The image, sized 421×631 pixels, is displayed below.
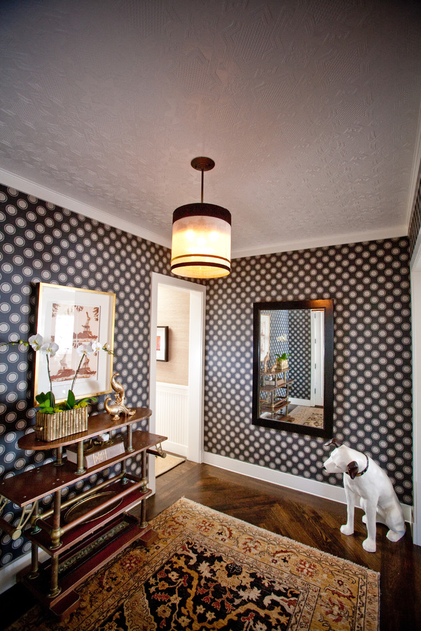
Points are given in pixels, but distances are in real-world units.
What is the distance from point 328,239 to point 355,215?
611 mm

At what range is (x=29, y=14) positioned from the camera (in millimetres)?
966

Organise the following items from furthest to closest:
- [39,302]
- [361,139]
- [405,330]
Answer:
1. [405,330]
2. [39,302]
3. [361,139]

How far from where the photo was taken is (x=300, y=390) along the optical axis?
3.30 m

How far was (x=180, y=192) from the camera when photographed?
2.22 metres

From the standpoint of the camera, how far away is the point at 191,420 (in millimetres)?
4020

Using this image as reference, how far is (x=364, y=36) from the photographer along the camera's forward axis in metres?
1.01

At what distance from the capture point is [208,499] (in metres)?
3.01

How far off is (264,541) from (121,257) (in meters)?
2.82

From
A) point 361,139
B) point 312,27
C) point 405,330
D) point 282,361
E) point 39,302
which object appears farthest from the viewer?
point 282,361

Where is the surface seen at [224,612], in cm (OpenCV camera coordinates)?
(8, 182, 177)

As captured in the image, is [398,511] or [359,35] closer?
[359,35]

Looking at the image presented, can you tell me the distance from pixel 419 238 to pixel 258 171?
45.1 inches

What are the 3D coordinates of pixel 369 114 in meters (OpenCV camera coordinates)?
(0.75, -0.95, 1.37)

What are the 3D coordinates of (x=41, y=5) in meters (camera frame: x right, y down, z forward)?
(-0.55, -1.00, 0.94)

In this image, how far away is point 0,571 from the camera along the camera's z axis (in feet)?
6.17

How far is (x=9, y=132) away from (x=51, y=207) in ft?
2.44

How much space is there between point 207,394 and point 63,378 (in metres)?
2.13

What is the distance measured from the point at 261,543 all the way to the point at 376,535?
1.08 metres

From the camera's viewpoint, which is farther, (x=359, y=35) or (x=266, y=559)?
(x=266, y=559)

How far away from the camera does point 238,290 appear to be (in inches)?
151

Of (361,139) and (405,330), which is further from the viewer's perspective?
(405,330)

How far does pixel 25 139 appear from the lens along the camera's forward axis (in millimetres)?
1633
